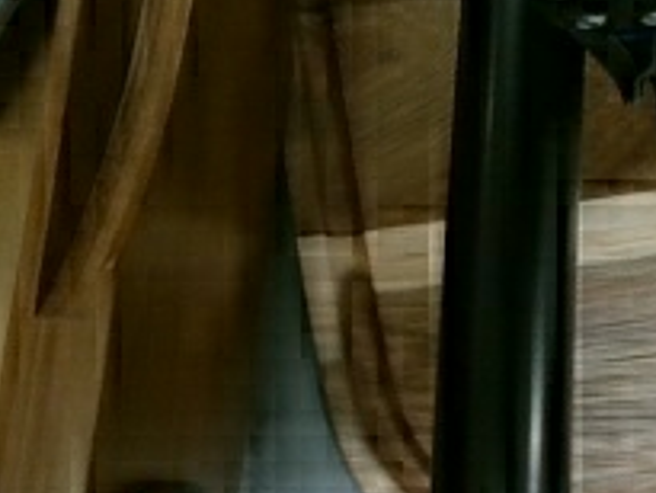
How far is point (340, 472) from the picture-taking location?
21.7 cm

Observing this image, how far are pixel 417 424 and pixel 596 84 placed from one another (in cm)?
8.9

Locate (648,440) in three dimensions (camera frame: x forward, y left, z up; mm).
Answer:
(207, -69, -42)

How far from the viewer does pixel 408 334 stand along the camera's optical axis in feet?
0.72

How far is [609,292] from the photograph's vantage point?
0.707ft

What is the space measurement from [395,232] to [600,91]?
59 millimetres

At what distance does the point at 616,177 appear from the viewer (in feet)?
0.73

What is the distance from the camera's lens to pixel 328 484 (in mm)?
217

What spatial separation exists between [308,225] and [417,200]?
26 mm

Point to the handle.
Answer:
[500,315]

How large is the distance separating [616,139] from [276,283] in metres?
0.09

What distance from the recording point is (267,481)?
21.9 cm

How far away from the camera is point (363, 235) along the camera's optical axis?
0.23m

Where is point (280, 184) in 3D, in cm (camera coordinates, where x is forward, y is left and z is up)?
(23.1, 1.1, 1.4)

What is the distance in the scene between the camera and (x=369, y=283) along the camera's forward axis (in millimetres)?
224
